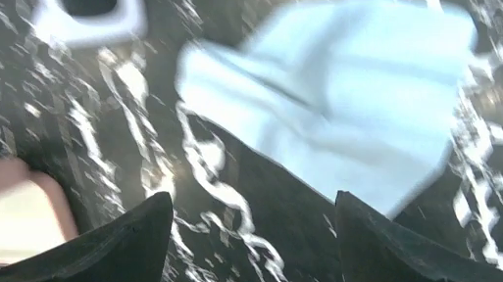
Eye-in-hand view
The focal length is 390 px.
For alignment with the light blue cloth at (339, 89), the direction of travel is right.
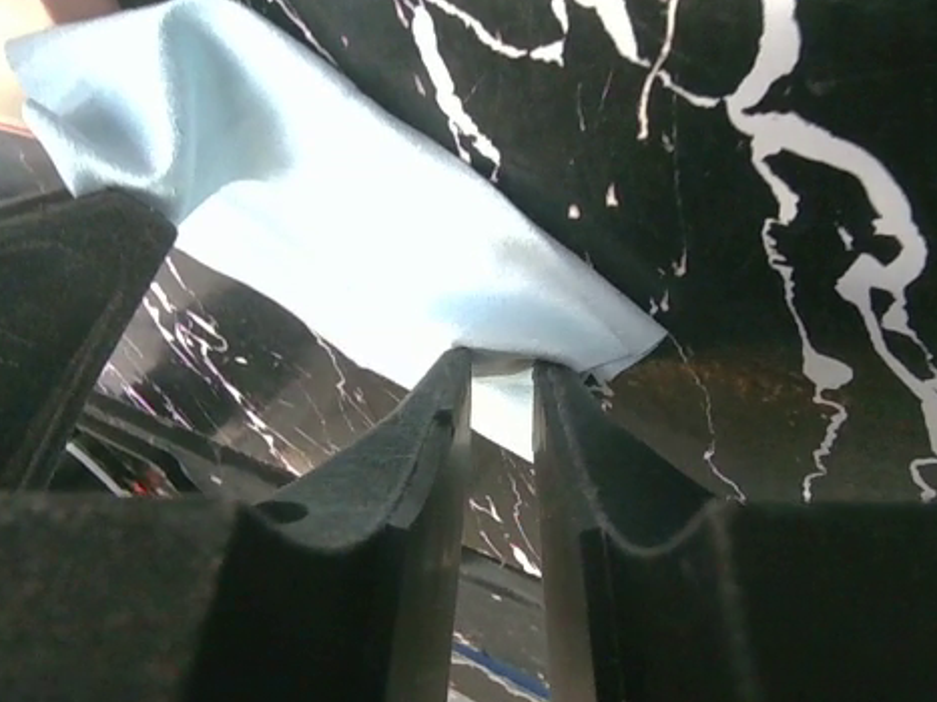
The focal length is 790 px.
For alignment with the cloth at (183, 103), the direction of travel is left.
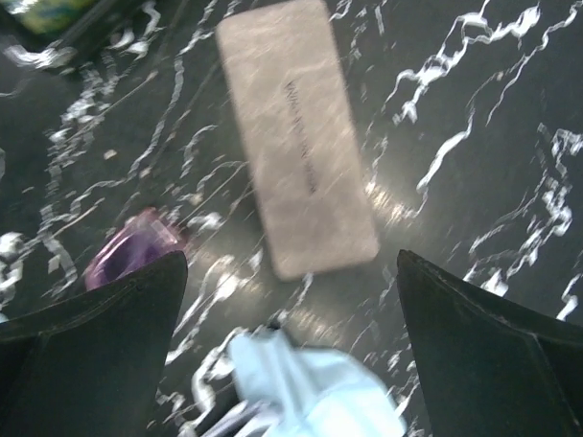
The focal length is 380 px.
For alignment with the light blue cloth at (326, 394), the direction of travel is right.
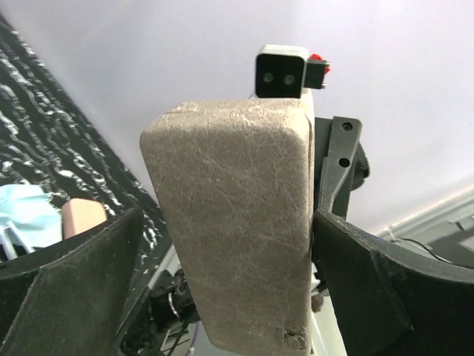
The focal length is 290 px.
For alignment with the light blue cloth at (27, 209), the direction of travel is left.
